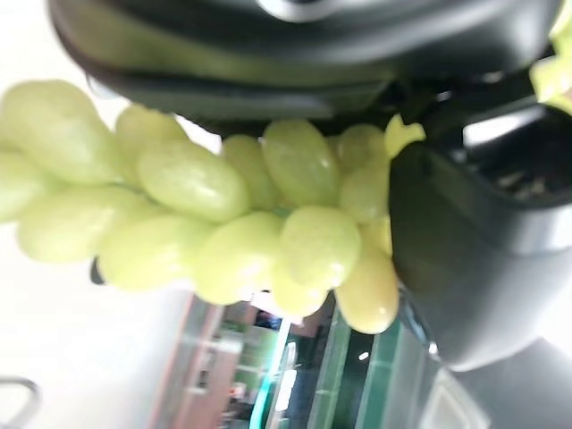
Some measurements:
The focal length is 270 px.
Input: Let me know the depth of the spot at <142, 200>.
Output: about 8.2 centimeters
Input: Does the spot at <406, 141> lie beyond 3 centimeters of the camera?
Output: yep
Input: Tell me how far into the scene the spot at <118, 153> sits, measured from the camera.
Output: about 8.1 centimeters
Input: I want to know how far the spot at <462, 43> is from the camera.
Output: about 4.5 centimeters
